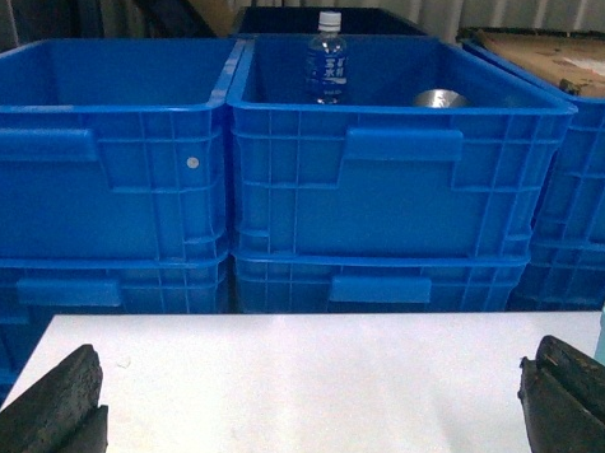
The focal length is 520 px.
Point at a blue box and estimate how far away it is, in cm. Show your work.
Location: (376, 176)
Endpoints: (234, 145), (555, 149)
Apparent size = sqrt((555 - 234)**2 + (149 - 145)**2) = 321 px
Real size ~ 29.5 cm
Distance = focal length * real size / apparent size = 520 * 29.5 / 321 = 47.8 cm
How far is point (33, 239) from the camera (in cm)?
49.8
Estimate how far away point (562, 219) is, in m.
0.547
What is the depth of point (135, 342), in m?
0.488
